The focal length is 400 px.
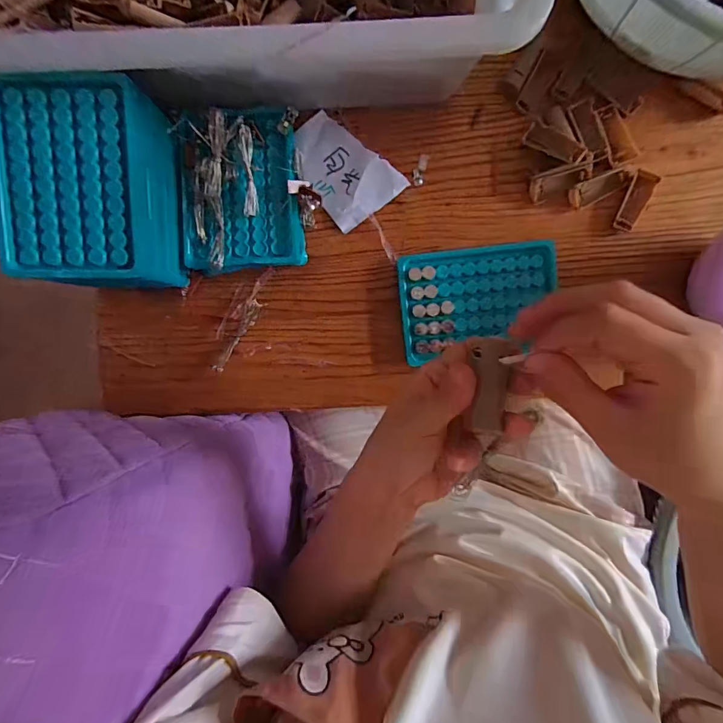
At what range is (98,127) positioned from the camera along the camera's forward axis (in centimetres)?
26.2

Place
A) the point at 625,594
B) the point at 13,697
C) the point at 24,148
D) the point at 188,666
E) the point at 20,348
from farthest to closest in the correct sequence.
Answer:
the point at 20,348 → the point at 625,594 → the point at 24,148 → the point at 188,666 → the point at 13,697

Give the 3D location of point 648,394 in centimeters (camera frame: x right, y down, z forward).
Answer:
(11.9, 1.4, 16.7)

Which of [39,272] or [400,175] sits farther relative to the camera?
[400,175]

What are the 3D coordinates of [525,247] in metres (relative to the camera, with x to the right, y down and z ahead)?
(0.139, -0.097, 0.340)

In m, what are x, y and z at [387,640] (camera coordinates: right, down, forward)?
(0.016, 0.180, 0.258)

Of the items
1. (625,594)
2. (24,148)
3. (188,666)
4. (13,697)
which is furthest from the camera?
(625,594)

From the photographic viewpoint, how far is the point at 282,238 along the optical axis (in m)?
0.34

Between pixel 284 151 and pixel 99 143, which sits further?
pixel 284 151

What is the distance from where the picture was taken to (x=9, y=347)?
3.433ft

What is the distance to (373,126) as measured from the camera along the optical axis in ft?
1.14

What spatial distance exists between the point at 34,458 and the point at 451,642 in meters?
0.27

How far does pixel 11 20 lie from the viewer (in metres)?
0.25

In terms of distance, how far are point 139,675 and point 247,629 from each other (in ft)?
0.23

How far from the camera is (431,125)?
34.6 cm

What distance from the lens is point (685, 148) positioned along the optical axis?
13.26 inches

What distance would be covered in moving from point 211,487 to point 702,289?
39.6 centimetres

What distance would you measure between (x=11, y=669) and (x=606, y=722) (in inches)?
10.86

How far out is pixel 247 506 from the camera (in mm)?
318

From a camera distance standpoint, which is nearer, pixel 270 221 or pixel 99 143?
pixel 99 143

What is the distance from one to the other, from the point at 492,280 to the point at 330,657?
0.30 meters

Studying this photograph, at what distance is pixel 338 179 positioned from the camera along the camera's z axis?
350 millimetres

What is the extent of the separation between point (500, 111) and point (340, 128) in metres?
0.14
